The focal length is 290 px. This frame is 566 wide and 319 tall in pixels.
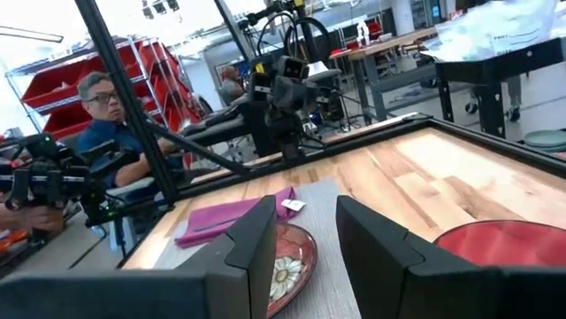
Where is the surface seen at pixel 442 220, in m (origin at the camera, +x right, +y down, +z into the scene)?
(0.203, 0.075, 0.360)

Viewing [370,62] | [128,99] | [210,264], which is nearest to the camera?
[210,264]

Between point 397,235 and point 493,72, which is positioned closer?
point 397,235

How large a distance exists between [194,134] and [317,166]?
67.4 cm

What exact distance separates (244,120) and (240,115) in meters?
0.04

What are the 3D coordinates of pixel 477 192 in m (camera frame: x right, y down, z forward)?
(0.265, 0.043, 0.386)

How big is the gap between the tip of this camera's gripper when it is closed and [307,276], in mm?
255

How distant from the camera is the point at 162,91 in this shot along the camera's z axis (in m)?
2.79

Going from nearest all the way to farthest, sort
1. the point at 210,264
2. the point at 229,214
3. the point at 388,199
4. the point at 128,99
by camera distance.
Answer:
the point at 210,264
the point at 388,199
the point at 229,214
the point at 128,99

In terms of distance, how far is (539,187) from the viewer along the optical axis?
354mm

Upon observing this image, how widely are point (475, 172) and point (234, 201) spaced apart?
1.569ft

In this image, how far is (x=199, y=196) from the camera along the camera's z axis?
0.81 metres

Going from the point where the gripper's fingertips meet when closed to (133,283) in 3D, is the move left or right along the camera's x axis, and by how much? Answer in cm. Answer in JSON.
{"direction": "left", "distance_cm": 2.8}

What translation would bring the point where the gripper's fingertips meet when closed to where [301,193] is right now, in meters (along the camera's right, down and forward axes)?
(0.028, 0.047, 0.466)

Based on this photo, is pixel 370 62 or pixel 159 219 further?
pixel 370 62

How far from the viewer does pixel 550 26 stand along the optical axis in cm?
102.3

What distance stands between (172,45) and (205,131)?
2705 mm

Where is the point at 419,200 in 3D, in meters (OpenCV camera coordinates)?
(0.199, 0.058, 0.413)

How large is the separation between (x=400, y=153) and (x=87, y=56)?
2922 millimetres

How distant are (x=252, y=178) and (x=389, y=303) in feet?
2.37

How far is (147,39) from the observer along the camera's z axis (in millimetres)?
2661

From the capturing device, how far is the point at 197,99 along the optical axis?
3.43m

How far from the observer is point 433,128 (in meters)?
0.68

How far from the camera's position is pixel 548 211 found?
12.44 inches

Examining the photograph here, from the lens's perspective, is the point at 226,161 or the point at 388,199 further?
the point at 226,161

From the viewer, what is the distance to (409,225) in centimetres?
37.3

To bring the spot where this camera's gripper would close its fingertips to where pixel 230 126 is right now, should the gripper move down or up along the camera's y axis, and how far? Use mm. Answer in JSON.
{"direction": "up", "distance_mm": 154}
